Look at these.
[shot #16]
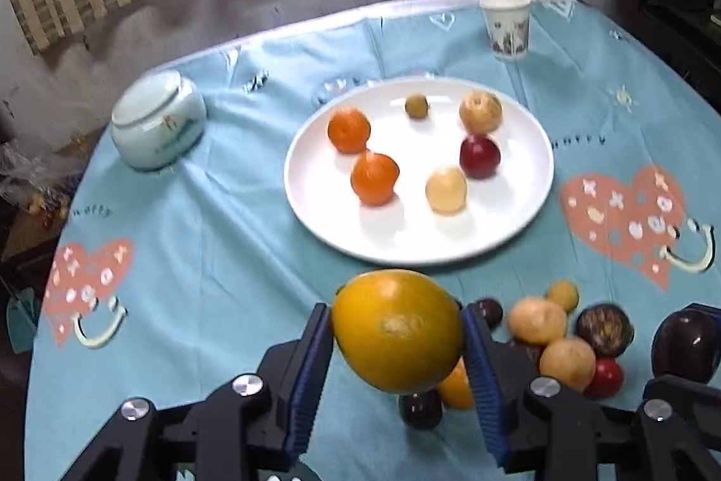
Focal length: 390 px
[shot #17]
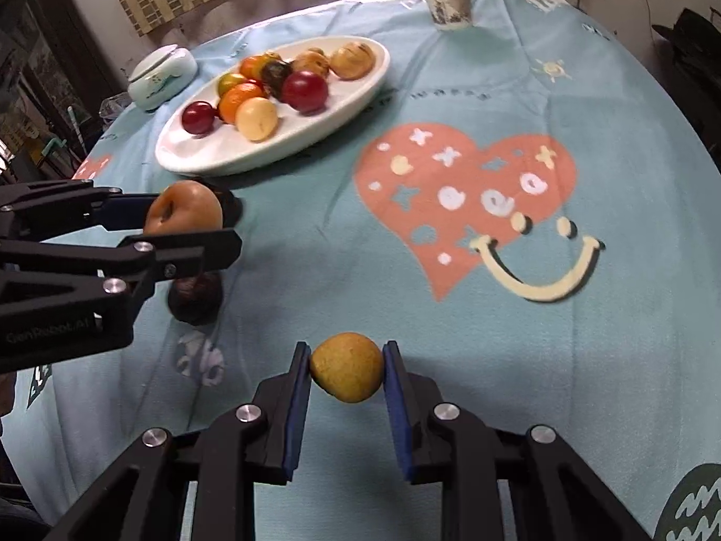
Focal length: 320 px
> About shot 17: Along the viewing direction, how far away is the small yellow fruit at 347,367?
101 millimeters
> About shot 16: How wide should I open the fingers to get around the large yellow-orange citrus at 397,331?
37 millimeters
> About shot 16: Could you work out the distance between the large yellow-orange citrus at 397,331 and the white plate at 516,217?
238 millimeters
